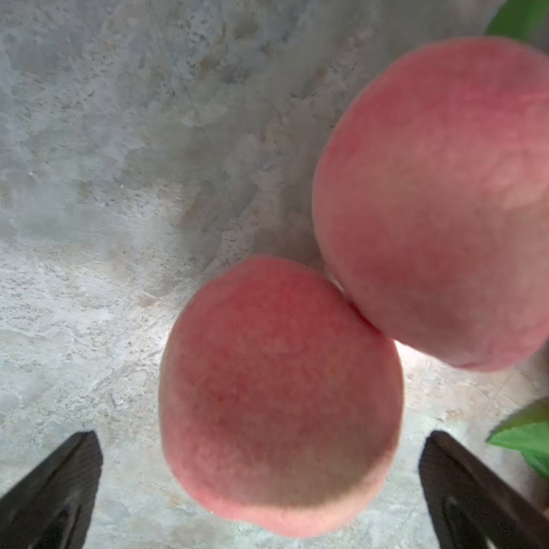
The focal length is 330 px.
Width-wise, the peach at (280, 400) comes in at 7.1 centimeters.
